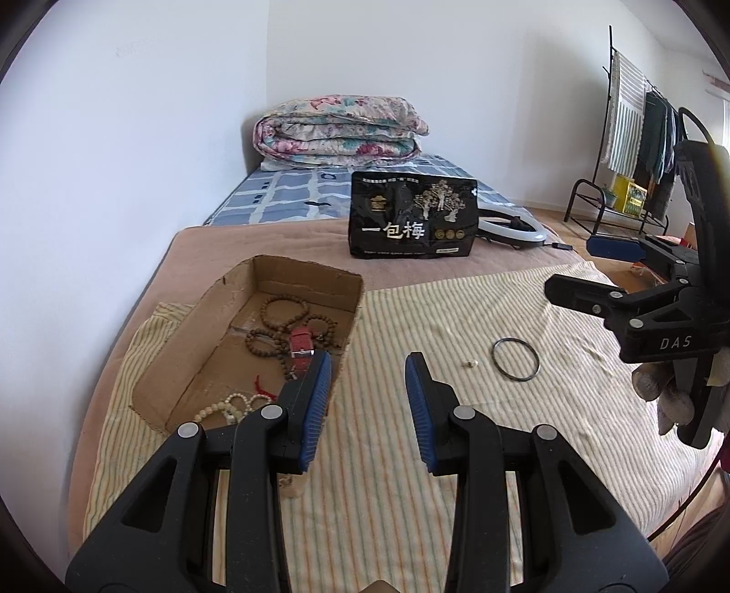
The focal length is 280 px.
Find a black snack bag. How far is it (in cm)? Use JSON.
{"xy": [401, 215], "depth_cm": 47.5}
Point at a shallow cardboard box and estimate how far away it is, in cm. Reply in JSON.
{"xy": [204, 363], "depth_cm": 28.2}
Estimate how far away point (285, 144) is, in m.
1.015
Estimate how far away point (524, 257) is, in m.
0.544
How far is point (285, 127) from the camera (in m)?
0.978
